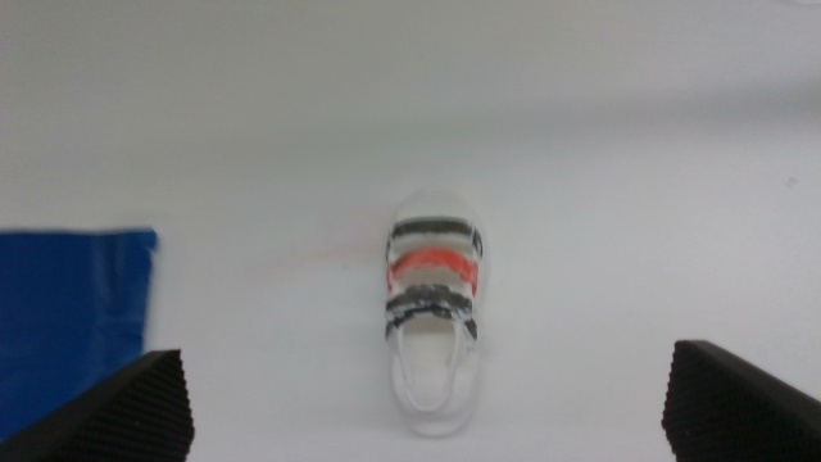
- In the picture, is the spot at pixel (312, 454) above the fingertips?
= no
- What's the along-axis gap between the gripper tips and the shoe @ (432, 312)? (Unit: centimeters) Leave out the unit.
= 15.4
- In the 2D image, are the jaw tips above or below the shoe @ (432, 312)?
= below
